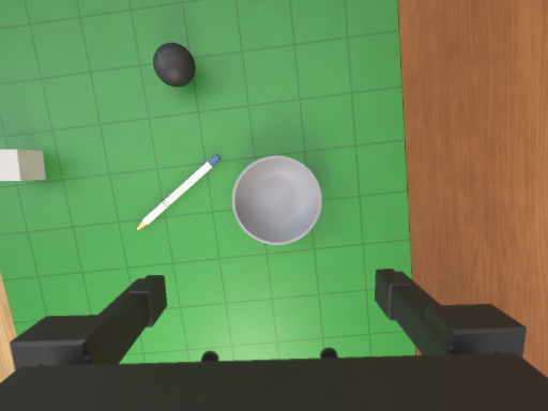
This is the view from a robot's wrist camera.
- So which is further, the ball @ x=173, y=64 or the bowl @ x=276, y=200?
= bowl
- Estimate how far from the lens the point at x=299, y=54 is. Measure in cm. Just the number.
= 31.7
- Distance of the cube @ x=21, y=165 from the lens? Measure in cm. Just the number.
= 31.4
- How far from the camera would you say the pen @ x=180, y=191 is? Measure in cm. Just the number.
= 33.4
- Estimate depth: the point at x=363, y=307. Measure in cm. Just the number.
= 35.5
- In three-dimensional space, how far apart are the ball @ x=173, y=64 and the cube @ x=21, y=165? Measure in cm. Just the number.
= 20.5
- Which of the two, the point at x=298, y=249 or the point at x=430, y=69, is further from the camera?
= point at x=430, y=69
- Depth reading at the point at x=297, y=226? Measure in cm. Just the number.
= 33.0
